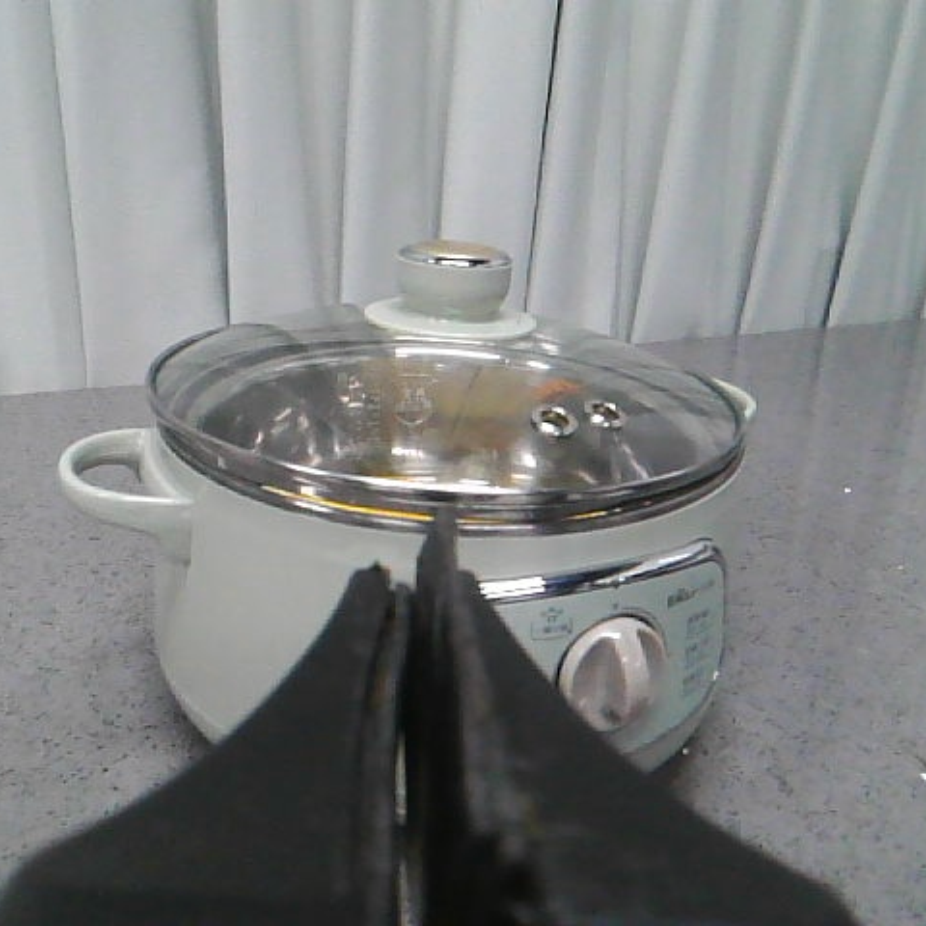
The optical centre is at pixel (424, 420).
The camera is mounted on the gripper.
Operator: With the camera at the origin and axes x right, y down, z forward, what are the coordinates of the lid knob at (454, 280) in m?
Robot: [0.011, -0.053, 0.360]
